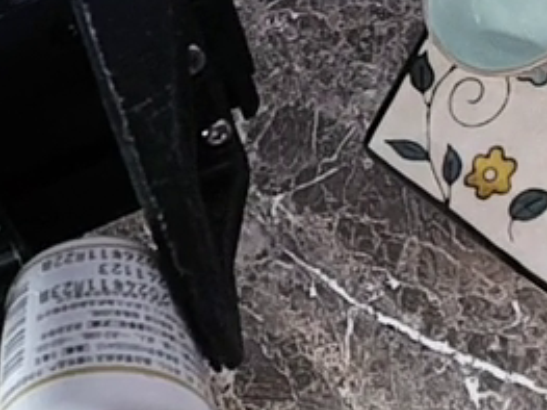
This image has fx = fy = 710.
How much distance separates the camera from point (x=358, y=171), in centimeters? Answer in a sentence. The camera sees point (x=358, y=171) at a depth of 53.2 cm.
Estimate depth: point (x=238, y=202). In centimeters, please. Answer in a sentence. The range from the camera to point (x=238, y=202) is 16.1 cm.
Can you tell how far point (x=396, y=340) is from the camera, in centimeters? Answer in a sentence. Point (x=396, y=340) is at a depth of 47.2 cm.
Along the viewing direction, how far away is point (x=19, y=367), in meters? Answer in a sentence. The camera is separated from point (x=19, y=367) by 0.095 m.
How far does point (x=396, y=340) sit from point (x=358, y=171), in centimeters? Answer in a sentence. The straight-line distance between point (x=358, y=171) and point (x=396, y=340) is 13.1 cm.
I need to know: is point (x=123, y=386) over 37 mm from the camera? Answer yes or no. Yes.
